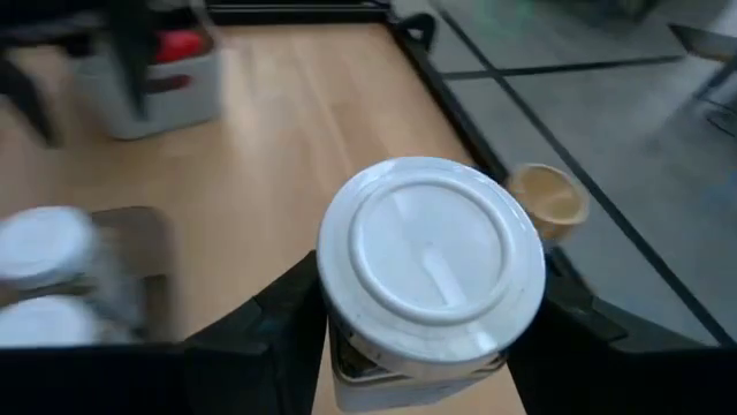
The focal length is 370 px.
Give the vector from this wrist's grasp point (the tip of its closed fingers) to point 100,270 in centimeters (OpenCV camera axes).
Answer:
(-16.7, 1.9, 10.9)

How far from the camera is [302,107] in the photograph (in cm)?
45.9

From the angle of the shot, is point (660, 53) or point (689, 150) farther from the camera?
point (660, 53)

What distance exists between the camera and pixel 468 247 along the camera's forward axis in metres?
0.071

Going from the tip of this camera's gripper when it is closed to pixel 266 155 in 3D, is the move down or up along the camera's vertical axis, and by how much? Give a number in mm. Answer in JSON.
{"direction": "up", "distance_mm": 74}

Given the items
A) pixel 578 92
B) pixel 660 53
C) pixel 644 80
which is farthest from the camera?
pixel 660 53

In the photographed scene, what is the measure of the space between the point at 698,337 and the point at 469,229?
1.827 meters

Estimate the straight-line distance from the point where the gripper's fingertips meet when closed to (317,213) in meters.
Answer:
0.266

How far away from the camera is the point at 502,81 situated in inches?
86.06

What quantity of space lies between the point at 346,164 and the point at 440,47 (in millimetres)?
2156

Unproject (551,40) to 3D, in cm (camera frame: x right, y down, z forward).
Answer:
(130.0, -116.5, 261.1)

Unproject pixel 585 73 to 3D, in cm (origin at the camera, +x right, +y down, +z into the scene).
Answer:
(142.9, -86.8, 241.6)

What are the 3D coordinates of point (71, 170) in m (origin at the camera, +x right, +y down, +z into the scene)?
(-0.280, -0.035, 0.353)

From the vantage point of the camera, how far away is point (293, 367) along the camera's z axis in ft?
0.228

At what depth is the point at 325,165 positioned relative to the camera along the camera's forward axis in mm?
408

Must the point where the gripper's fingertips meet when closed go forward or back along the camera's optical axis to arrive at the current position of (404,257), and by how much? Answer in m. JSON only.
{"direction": "back", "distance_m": 0.041}

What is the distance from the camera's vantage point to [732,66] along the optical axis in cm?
230.8

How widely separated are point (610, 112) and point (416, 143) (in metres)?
2.259

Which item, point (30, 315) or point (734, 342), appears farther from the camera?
point (734, 342)

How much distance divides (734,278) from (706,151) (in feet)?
2.918

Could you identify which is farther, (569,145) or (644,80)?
(644,80)

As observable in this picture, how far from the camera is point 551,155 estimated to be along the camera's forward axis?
6.063 ft

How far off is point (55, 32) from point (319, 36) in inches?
14.51

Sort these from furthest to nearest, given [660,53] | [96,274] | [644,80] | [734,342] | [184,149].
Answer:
1. [660,53]
2. [644,80]
3. [734,342]
4. [184,149]
5. [96,274]

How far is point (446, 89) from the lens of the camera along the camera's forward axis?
50.9 cm

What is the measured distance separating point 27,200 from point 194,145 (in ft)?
0.485

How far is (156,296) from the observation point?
29.6cm
